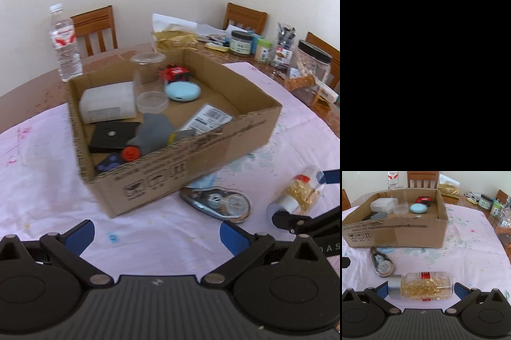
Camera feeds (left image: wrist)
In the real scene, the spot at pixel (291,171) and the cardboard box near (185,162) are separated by 18 cm, point to point.
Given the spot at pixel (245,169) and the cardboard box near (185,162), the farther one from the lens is the spot at pixel (245,169).
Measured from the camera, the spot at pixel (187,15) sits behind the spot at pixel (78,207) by 91 cm.
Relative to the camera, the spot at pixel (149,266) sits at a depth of 18 cm.
